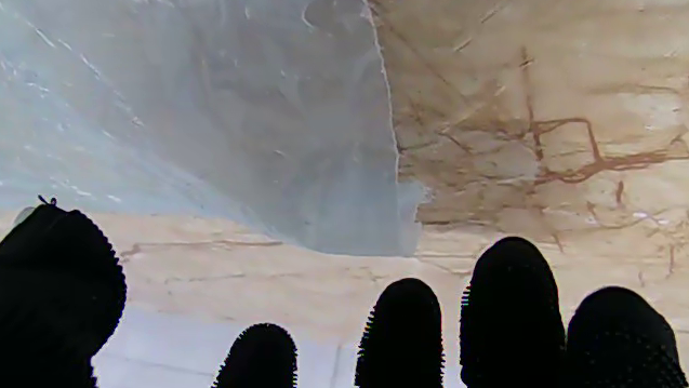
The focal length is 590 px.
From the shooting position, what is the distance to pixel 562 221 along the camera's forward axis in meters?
0.175

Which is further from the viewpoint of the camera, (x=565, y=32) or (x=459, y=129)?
(x=459, y=129)

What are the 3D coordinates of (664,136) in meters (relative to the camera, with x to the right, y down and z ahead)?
(0.068, -0.012, 0.129)

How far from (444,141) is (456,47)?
1.36 inches

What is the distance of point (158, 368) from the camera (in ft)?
1.588

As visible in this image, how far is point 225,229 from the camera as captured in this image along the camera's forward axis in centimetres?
26.2

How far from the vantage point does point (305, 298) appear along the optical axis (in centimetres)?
35.2

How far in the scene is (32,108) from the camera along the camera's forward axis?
18.5 cm

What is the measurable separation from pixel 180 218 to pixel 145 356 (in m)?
0.280

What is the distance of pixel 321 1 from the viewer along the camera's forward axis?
11.6 cm

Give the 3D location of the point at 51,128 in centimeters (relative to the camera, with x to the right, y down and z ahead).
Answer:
(-9.5, -2.1, 19.4)

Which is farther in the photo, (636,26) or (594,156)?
(594,156)

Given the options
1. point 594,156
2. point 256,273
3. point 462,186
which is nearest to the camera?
point 594,156

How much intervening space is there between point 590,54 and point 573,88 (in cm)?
1.1

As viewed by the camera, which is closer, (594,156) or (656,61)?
(656,61)

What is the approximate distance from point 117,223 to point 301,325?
17.7 centimetres

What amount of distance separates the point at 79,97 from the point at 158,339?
36.5 cm

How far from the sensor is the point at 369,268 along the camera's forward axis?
26.6cm

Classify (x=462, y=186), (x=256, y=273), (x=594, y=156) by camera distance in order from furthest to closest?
(x=256, y=273)
(x=462, y=186)
(x=594, y=156)

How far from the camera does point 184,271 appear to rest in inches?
13.94

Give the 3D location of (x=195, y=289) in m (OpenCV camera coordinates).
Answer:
(-0.101, 0.065, 0.392)

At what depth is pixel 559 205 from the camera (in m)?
0.167

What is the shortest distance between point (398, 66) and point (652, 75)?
1.91 inches
